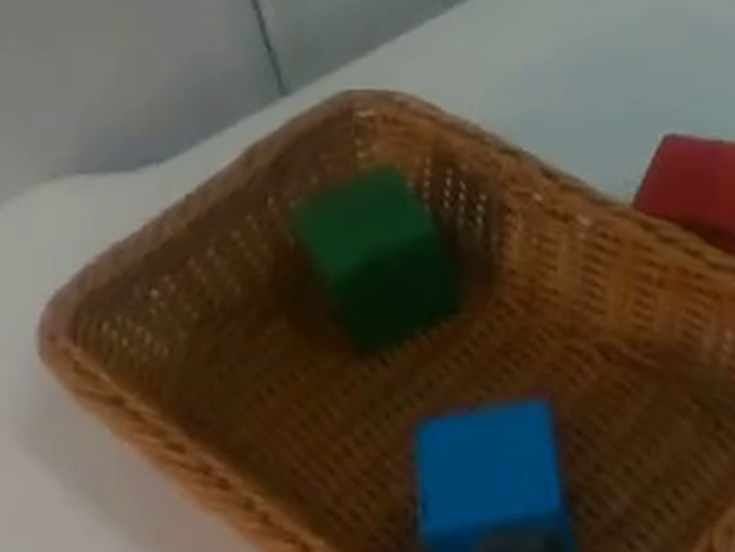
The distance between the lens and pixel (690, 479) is 58.1 centimeters.
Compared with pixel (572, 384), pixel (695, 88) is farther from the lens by 13.1 centimeters.
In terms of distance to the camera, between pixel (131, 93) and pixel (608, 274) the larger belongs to pixel (131, 93).
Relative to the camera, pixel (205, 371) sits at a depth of 67.3 centimeters.
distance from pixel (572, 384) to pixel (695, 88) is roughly 20.5 centimeters
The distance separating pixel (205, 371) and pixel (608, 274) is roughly 17.7 centimeters.
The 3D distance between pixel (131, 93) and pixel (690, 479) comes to 36.7 centimeters.
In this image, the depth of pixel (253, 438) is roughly 64.3 centimeters.
